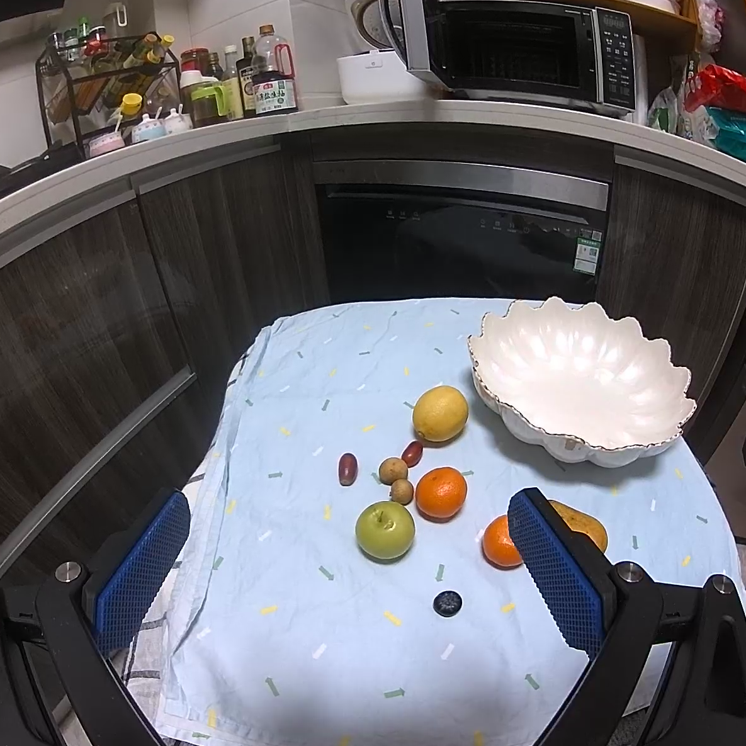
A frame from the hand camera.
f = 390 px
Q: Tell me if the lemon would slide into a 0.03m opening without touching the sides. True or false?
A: false
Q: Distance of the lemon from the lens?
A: Roughly 0.375m.
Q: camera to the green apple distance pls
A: That's 0.282m.
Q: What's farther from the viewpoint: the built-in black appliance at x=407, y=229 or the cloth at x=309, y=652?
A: The built-in black appliance is farther.
